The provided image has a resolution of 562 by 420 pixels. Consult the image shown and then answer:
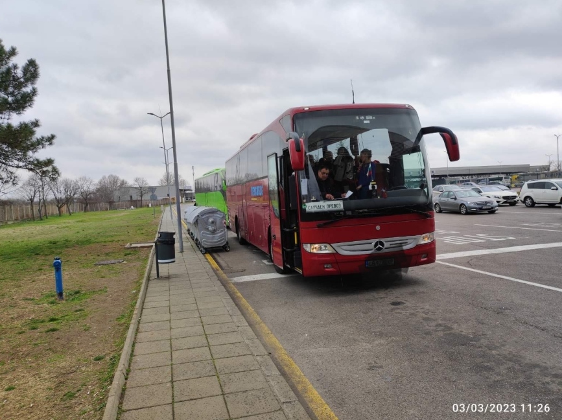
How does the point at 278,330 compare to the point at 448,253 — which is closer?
the point at 278,330

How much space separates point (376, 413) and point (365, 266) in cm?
404

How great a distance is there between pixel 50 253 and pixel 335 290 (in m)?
13.1

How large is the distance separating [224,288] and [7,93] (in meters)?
13.2

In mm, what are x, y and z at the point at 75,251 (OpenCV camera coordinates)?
(-8147, 1632, 16932)

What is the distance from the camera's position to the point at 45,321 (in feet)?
22.5

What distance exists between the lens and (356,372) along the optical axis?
445 centimetres

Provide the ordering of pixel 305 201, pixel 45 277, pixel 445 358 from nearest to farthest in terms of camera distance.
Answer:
pixel 445 358, pixel 305 201, pixel 45 277

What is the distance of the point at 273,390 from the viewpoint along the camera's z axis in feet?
12.9

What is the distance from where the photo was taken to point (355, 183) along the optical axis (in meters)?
7.41

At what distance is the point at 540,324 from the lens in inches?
217

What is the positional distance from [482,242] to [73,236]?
2130cm

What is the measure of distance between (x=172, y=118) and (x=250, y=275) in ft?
27.6

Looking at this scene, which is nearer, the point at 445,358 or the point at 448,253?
the point at 445,358

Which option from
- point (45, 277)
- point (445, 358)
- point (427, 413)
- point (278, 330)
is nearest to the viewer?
point (427, 413)

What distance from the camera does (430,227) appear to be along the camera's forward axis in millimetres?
7871

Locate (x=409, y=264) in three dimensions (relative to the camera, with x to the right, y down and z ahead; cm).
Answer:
(233, 98, 780)

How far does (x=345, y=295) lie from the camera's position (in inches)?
306

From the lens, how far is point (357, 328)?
5864mm

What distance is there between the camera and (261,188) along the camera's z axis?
35.7 ft

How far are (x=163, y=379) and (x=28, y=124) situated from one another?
14928 millimetres

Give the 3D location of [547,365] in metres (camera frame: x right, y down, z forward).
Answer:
(2.66, 1.55, 4.30)

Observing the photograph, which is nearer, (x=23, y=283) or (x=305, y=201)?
(x=305, y=201)
